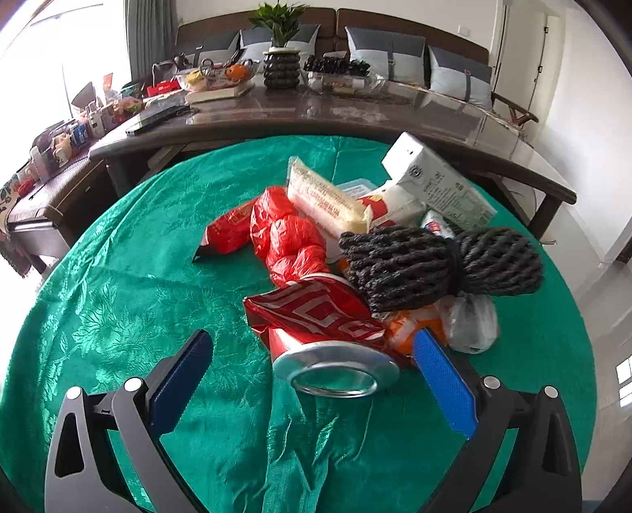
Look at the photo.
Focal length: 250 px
At what distance from the camera does the white carton appear? [mm] Tell me briefly. Not visible? Then just say missing.
Roughly 187 mm.
Distance of the yellow wrapper @ column 330, row 200 from the lens? [mm] Tell me briefly. Not visible? Then just say missing.
Roughly 176 mm from the viewpoint.
Find the red can and give the pixel. Not visible? Then just say missing.
column 326, row 321
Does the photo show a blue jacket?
no
